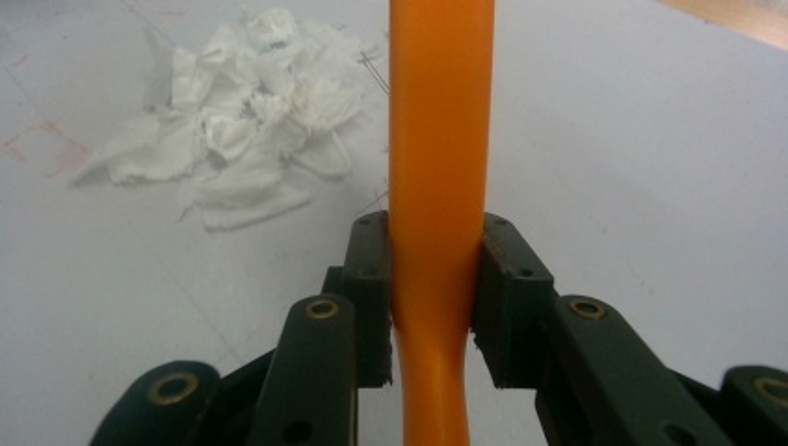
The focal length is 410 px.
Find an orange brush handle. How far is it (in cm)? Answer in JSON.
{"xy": [441, 30], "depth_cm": 8.0}
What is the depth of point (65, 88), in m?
0.254
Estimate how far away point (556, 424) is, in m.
0.068
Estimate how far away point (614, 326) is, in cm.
6.7
